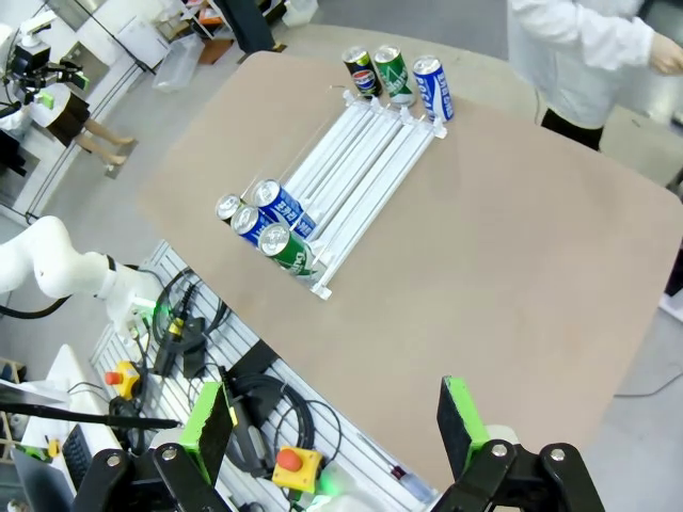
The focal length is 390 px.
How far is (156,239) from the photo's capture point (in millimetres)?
2368

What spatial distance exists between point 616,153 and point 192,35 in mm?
3252

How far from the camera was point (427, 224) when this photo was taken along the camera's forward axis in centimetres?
62.8

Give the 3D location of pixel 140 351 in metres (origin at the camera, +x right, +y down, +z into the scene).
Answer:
(-0.545, 0.232, 0.929)

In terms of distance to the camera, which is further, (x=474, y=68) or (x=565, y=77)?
(x=474, y=68)

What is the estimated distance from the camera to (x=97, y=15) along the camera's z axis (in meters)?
2.845

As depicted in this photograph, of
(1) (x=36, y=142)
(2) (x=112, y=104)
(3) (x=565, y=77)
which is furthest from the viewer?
(2) (x=112, y=104)

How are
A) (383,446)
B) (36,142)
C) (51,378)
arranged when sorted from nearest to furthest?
1. (383,446)
2. (51,378)
3. (36,142)

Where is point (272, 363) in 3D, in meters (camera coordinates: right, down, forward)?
(-0.151, 0.212, 0.810)

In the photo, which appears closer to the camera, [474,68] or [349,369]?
[349,369]

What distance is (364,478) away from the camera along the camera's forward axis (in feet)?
2.132

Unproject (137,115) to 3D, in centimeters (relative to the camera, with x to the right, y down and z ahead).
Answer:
(-200.4, -145.6, 321.8)

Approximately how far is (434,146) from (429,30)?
192.9 centimetres

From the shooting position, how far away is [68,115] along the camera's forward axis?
2.301m

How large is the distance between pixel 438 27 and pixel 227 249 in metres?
2.127

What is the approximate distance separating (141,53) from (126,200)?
1701 mm

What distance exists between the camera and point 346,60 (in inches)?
27.07

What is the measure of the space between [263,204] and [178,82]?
292.5 cm

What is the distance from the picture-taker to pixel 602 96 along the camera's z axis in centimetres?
63.1

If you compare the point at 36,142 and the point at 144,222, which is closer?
the point at 144,222

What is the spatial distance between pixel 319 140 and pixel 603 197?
563 millimetres

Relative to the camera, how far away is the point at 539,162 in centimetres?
58.7

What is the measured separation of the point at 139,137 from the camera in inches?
118.72
